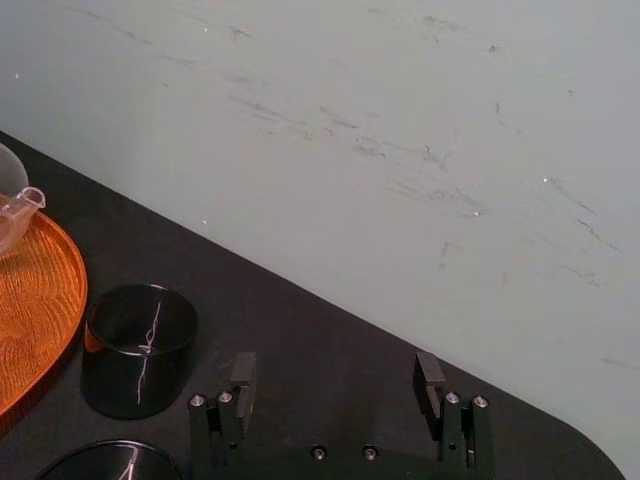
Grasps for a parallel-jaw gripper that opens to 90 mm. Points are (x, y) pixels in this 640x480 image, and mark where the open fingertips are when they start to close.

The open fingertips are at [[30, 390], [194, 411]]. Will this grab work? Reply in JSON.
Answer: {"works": false, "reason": "slips"}

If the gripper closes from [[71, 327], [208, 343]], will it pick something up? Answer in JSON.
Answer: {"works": true}

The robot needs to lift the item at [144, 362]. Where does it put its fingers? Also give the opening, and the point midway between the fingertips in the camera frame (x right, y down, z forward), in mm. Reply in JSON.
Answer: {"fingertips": [[63, 344], [206, 356]], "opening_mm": 87, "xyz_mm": [-121, 69, 258]}

